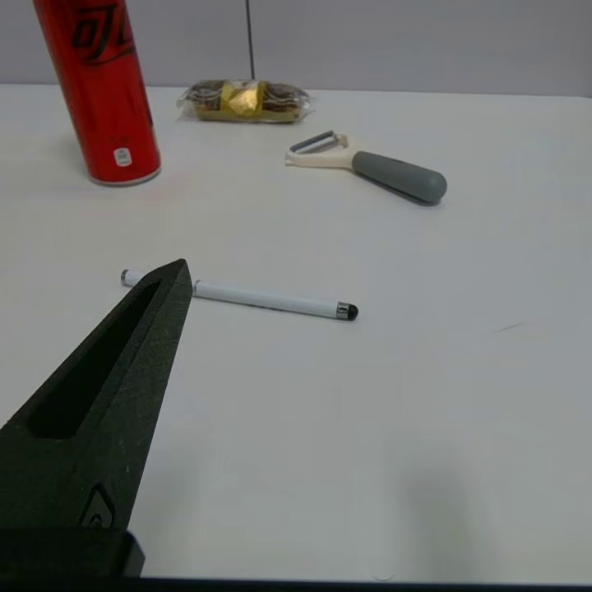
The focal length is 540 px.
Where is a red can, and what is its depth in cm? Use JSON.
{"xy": [88, 34], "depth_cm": 34.0}
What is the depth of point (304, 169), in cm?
43.8
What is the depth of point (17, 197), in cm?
39.7
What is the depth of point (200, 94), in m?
0.52
